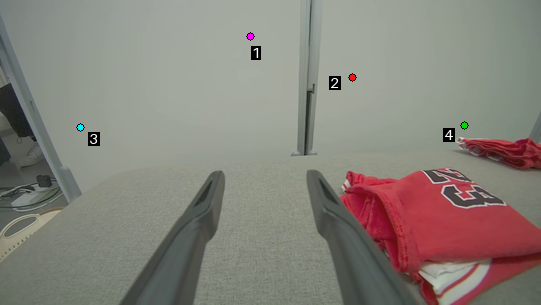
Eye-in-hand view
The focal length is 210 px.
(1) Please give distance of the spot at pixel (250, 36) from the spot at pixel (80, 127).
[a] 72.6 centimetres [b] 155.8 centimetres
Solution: [a] 72.6 centimetres
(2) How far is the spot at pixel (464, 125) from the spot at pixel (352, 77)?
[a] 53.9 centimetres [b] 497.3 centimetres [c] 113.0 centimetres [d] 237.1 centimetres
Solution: [a] 53.9 centimetres
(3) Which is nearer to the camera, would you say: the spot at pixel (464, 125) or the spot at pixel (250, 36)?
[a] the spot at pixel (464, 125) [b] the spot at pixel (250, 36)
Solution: [b] the spot at pixel (250, 36)
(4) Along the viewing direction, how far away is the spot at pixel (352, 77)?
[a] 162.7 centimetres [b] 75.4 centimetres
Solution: [b] 75.4 centimetres
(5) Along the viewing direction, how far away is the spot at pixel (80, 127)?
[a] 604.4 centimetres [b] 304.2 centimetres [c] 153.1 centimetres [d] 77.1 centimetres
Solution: [d] 77.1 centimetres
